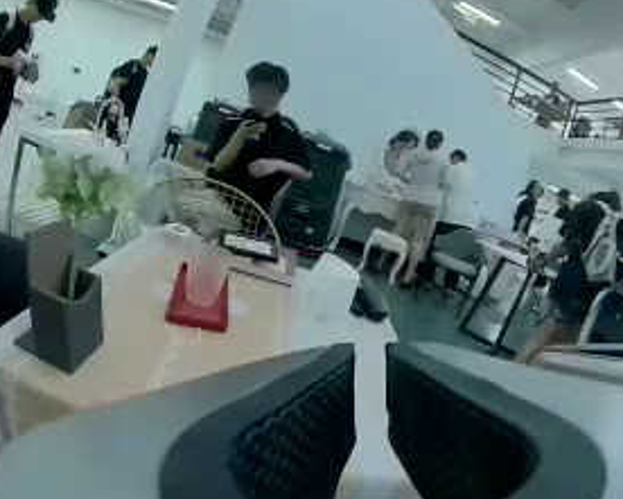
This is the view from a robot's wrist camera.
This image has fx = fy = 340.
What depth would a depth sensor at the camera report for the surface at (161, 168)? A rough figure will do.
139 cm
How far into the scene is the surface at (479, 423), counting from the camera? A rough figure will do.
7 cm
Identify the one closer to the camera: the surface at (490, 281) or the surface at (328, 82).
the surface at (490, 281)
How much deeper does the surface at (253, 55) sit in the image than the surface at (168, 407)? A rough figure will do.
299 cm
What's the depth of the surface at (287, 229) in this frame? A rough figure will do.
301 cm
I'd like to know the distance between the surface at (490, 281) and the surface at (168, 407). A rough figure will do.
268 cm
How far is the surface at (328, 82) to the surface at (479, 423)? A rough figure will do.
357 cm
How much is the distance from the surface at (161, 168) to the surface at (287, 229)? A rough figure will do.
169 cm
